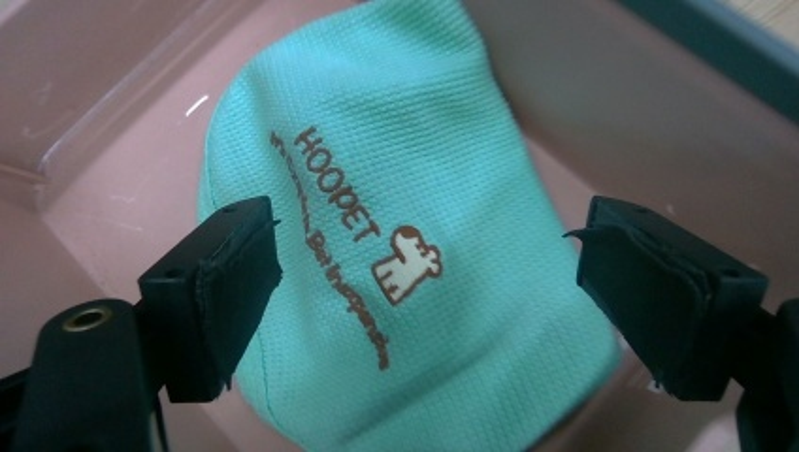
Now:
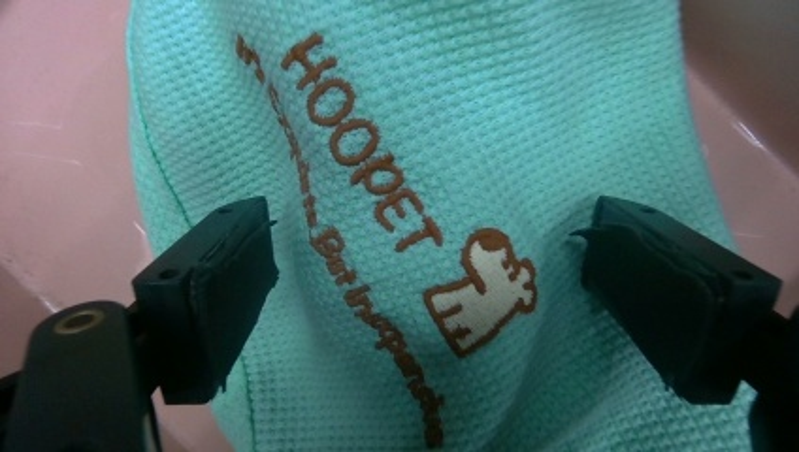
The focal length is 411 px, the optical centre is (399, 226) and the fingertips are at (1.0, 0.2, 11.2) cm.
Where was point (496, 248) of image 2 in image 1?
[411, 237]
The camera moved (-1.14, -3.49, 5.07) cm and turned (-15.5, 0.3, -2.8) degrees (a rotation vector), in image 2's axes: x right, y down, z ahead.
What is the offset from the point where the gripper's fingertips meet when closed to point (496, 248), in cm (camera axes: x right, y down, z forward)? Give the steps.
Same point in image 1: (411, 237)
Lens distortion: small
With the camera's turn undone = (411, 237) rotated by (15.5, -0.3, 2.8) degrees = (411, 124)
Disparity in y = 124 − 248 = -124 px
Pixels from centre = 124 − 226 = -102 px
Depth = (focal length × move down − pixels from centre × move ahead) ÷ disparity = (411 × (-3.49) − (-102) × 5.07) ÷ (-124) = (-1434.39 − (-517.14)) ÷ (-124) = -917.25 ÷ (-124) = 7.4 cm
Right of the camera = (x − centre x) × depth ÷ focal length = (496 − 399) × 7.4 ÷ 411 = 1.7 cm
Down from the camera = (y − centre y) × depth ÷ focal length = (248 − 226) × 7.4 ÷ 411 = 0.4 cm
Offset = (right, down, depth) − fingertips = (1.7, 0.4, 7.4) − (1.0, 0.2, 11.2) = (0.7, 0.2, -3.8) cm
Between the fingers? maybe
